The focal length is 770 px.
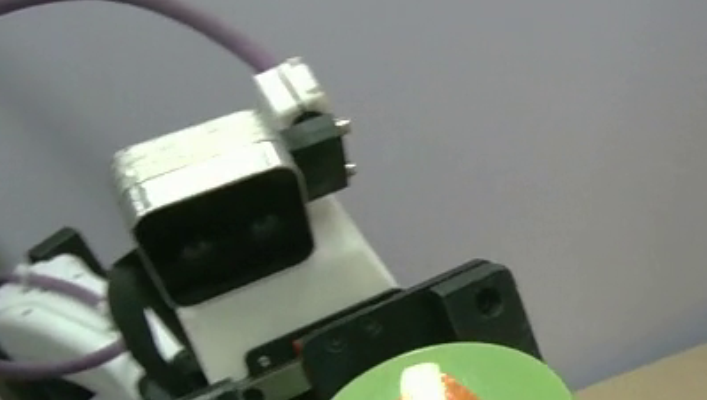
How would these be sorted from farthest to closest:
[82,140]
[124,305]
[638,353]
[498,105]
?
[638,353] > [82,140] > [498,105] > [124,305]

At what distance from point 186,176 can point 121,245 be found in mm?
602

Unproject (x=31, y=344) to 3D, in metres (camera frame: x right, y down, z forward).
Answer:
(-0.183, 0.085, 0.478)

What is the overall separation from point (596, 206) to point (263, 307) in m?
0.554

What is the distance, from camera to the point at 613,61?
656mm

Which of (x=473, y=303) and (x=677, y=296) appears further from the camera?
(x=677, y=296)

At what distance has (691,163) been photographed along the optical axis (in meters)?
0.685

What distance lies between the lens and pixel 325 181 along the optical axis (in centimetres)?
22.0

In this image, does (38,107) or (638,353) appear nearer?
(38,107)

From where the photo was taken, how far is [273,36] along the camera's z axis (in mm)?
675

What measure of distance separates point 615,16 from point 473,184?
19.2 centimetres

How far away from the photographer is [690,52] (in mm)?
646

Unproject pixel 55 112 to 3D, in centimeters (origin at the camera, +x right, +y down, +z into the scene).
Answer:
(-24.4, -7.0, 71.7)

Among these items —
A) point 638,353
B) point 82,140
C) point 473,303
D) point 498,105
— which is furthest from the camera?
point 638,353

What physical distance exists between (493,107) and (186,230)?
1.708ft

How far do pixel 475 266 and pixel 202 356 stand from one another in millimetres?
79

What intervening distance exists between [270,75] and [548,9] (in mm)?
469

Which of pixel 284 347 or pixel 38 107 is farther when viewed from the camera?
pixel 38 107

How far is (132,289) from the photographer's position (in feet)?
0.905

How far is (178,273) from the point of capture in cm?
20.5

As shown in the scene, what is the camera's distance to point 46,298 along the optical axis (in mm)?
491

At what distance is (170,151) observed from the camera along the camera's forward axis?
7.83 inches

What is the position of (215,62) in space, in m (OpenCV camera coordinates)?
(-0.109, -0.111, 0.687)
